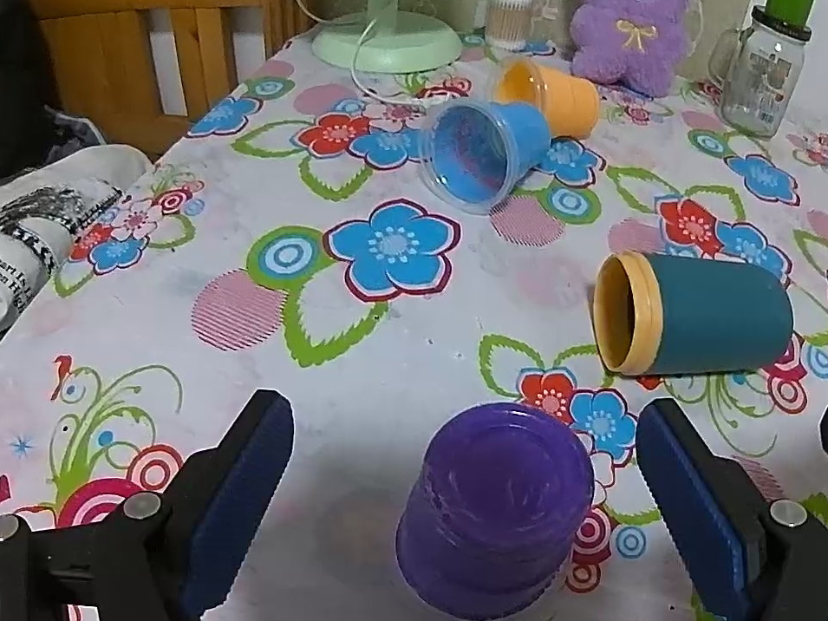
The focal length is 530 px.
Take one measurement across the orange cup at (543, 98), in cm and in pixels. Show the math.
Real span ≈ 9.4 cm
Edges: (497, 82), (598, 118)
Span in the image = √((598 - 497)² + (118 - 82)²) = 107 px
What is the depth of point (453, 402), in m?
0.260
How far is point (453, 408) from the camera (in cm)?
25.7
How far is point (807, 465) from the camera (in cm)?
23.8
